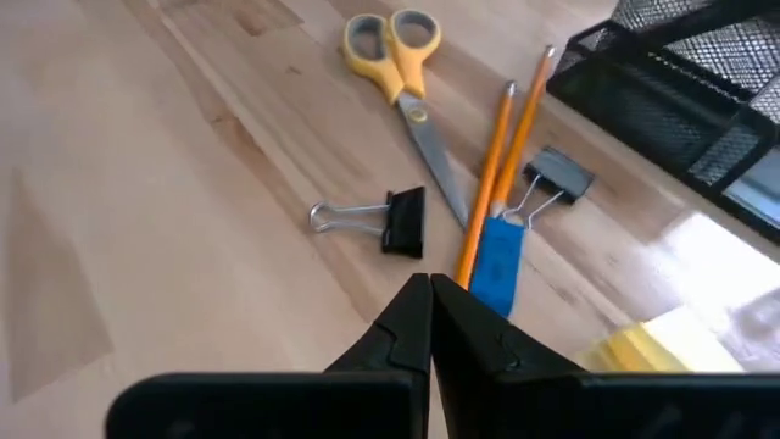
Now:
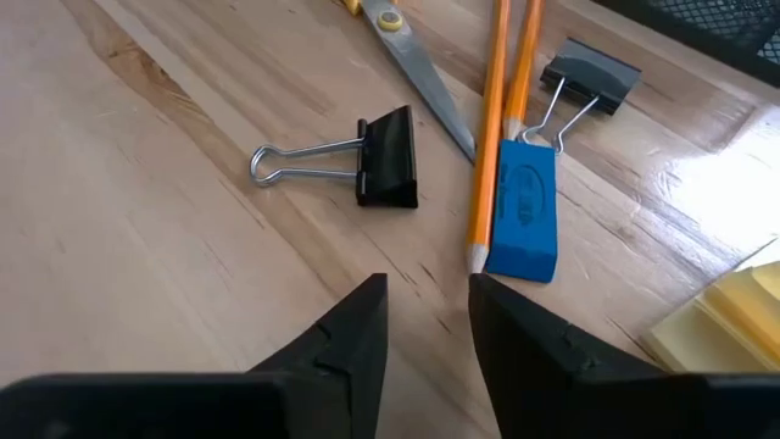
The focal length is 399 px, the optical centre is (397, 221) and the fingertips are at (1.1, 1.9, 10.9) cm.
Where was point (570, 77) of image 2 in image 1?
[544, 174]
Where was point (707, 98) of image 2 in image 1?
[647, 199]
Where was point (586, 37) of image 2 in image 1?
[563, 139]
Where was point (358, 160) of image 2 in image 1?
[385, 220]
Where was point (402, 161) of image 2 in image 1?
[415, 226]
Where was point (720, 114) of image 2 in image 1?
[655, 212]
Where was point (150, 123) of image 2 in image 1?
[241, 176]
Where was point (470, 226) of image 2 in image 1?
[455, 276]
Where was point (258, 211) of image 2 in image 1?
[314, 249]
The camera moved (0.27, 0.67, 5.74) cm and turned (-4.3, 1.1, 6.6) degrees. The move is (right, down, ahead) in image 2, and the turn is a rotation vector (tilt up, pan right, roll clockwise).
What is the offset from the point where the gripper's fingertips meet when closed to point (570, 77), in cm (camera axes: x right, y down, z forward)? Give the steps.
Same point in image 1: (544, 174)
Lens distortion: small
With the camera's turn undone = (544, 174) rotated by (4.3, -1.1, -6.6) degrees = (529, 127)
Parallax in y = 127 - 77 = 50 px
Pixels from centre = 127 - 221 = -94 px
Depth = (focal length · move down - pixels from centre · move ahead) / parallax = (399 · 0.67 - (-94) · 5.74) / 50 = (267.33 - (-539.56)) / 50 = 806.89 / 50 = 16.1 cm
Right of the camera = (x - centre x) · depth / focal length = (570 - 397) · 16.1 / 399 = 7.0 cm
Down from the camera = (y - centre y) · depth / focal length = (77 - 221) · 16.1 / 399 = -5.8 cm
From the fingertips = (right, down, depth) - fingertips = (7.0, -5.8, 16.1) - (1.1, 1.9, 10.9) = (5.9, -7.7, 5.2) cm
Between the fingers? no
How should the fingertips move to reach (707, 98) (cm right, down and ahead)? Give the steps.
Same point in image 1: (647, 199)
Lens distortion: small
With the camera's turn undone = (647, 199) rotated by (4.3, -1.1, -6.6) degrees = (633, 141)
Parallax in x = 633 - 707 = -74 px
Pixels from centre = 633 - 397 = 236 px
Depth = (focal length · move right - pixels from centre · move ahead) / parallax = (399 · 0.27 - 236 · 5.74) / (-74) = (107.73 - 1354.64) / (-74) = -1246.91 / (-74) = 16.9 cm
Right of the camera ≈ 13.3 cm
Down from the camera ≈ -5.3 cm
From the fingertips = (right, down, depth) - fingertips = (13.3, -5.3, 16.9) - (1.1, 1.9, 10.9) = (12.2, -7.2, 6.0) cm
Between the fingers? no
